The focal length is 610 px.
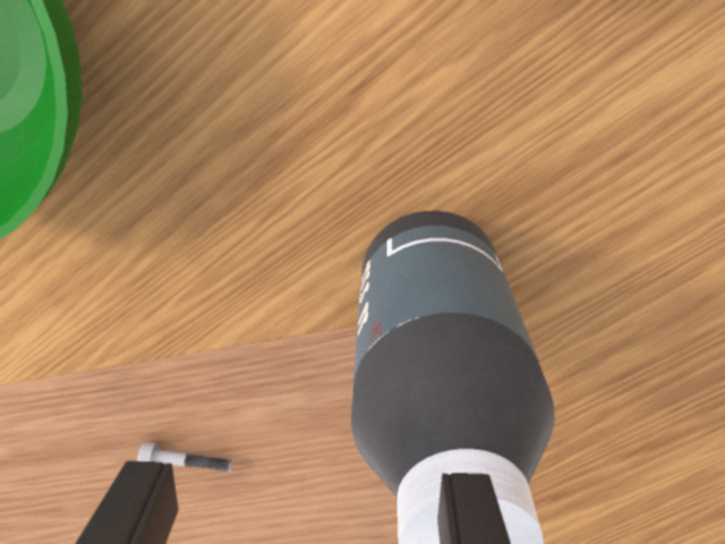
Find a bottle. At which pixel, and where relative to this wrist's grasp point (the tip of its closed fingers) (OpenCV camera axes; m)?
(446, 373), offset (0.030, -0.015, 0.036)

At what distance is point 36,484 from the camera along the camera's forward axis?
29.9 centimetres

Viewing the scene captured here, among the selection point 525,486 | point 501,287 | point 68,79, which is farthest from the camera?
point 501,287

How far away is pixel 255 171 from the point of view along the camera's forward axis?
224mm

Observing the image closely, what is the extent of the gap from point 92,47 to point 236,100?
0.050 metres

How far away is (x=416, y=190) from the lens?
22.5cm

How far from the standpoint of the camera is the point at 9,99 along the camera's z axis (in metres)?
0.211

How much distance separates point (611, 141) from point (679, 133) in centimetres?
2.3

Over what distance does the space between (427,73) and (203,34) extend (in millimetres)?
76

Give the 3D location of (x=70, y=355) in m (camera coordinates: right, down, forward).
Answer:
(-0.126, 0.036, 0.264)

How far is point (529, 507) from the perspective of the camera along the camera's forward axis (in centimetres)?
12.5

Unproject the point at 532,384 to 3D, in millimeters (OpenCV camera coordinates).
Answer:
(42, 28, 151)

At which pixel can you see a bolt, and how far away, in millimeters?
(182, 458), 278 millimeters

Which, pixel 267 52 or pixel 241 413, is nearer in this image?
pixel 267 52

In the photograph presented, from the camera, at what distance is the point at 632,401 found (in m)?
0.266

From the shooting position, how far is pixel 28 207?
179 mm

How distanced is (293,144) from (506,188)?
0.079 meters

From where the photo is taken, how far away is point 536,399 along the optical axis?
0.150m

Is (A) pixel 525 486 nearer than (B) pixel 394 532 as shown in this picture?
Yes
